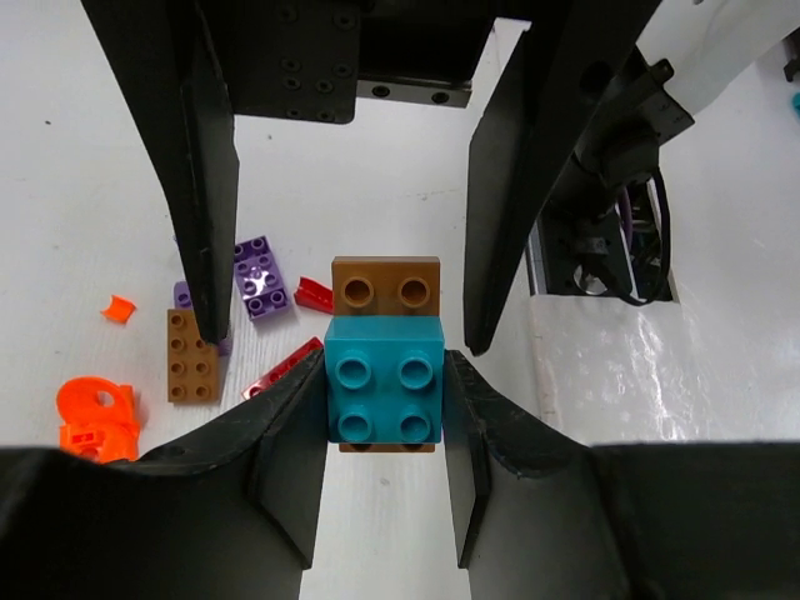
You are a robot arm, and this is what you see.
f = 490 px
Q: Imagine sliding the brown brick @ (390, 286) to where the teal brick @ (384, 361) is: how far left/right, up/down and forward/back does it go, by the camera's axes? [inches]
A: left: 0.0, then down: 0.8, then back: 0.6
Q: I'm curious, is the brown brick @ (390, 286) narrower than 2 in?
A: yes
